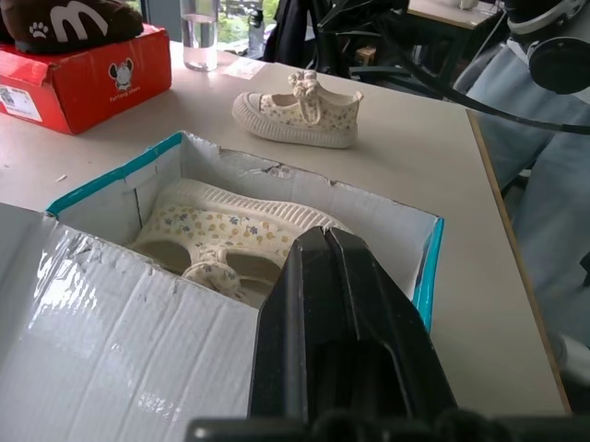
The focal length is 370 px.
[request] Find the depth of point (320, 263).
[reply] Somewhere near 7.2 centimetres.
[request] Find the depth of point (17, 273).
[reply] Somewhere near 19.8 centimetres.
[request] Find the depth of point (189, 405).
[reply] Somewhere near 16.1 centimetres.
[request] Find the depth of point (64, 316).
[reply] Somewhere near 18.6 centimetres.
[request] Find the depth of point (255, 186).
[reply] Somewhere near 30.0 centimetres.
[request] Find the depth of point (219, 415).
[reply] Somewhere near 15.7 centimetres.
